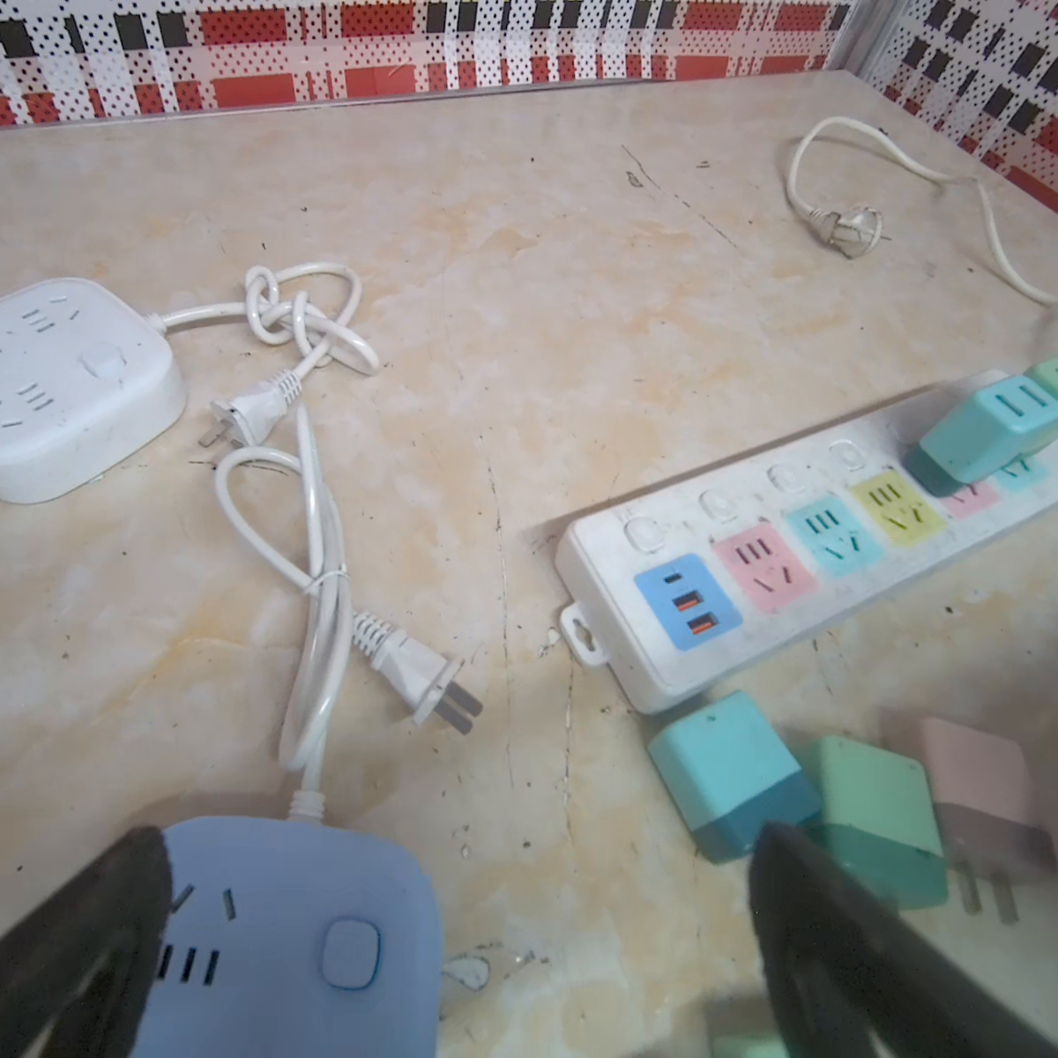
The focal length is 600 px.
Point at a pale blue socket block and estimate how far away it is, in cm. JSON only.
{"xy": [995, 428], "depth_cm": 25.7}
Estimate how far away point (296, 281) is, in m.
0.37
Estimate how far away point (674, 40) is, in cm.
62.9
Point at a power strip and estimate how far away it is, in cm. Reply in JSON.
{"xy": [719, 567], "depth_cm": 25.2}
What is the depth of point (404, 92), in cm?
56.4
